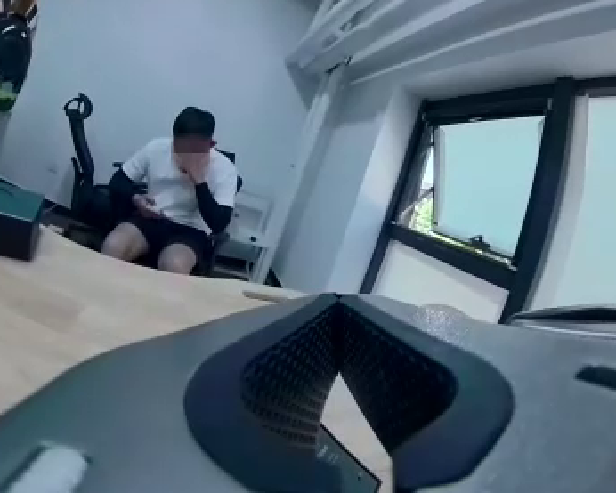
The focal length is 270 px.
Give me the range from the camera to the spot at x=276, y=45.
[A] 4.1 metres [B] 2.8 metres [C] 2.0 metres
C
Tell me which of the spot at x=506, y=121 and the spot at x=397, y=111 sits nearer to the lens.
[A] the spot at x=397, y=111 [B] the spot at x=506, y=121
B
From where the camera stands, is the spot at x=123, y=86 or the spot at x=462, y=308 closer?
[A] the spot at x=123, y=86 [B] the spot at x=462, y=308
B
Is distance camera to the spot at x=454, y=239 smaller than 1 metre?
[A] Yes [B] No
B
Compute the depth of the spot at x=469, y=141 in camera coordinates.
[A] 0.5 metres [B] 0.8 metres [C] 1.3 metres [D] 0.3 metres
C
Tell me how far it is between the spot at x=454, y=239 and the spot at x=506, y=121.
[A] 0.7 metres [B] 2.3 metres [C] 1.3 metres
A
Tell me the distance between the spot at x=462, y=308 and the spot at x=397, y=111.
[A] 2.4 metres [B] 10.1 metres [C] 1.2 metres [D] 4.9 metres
C
